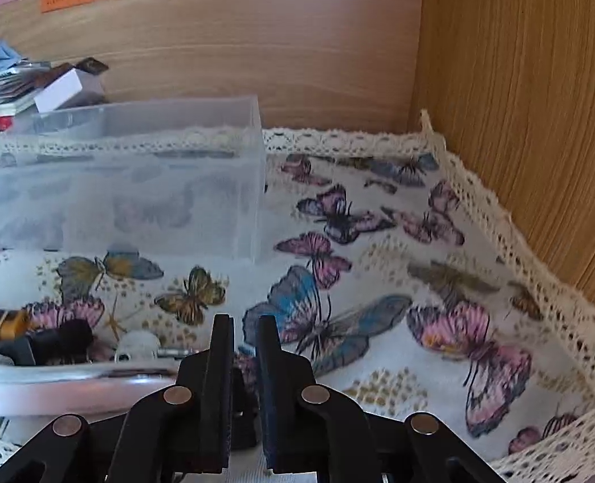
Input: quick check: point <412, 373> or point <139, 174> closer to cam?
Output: Point <412, 373>
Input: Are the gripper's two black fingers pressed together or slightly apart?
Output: Slightly apart
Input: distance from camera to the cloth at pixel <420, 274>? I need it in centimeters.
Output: 21.9 cm
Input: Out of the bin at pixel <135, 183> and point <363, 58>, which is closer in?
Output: The bin at pixel <135, 183>
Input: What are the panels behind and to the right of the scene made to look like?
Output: The panels have a brown wood-grain look.
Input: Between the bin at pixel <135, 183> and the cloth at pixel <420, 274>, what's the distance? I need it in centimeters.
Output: 18.8 cm
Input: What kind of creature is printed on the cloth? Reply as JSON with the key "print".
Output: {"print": "butterflies"}
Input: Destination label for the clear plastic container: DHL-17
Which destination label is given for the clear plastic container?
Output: DHL-17
